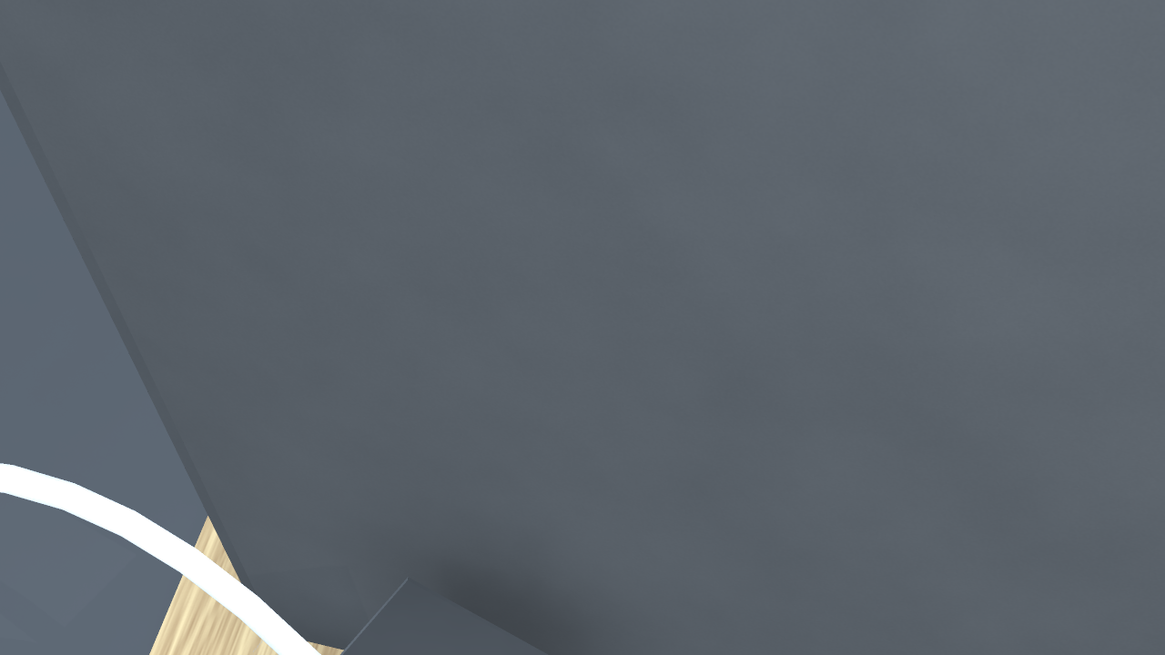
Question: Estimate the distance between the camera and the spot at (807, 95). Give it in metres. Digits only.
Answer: 0.349

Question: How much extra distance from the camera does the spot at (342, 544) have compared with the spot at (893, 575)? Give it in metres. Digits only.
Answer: 0.091

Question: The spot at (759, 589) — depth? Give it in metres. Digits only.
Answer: 0.493

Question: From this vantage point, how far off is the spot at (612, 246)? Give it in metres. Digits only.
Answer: 0.404

